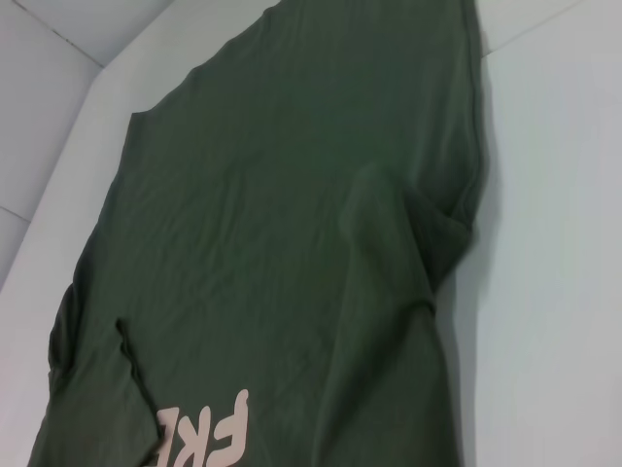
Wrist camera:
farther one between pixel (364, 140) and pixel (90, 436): Pixel (90, 436).
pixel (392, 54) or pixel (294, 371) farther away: Pixel (392, 54).
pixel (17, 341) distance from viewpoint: 75.0 centimetres.
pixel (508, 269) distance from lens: 27.9 centimetres.
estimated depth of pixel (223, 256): 48.2 centimetres.
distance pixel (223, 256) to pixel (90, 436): 18.2 centimetres.
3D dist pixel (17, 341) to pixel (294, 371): 54.5 centimetres.
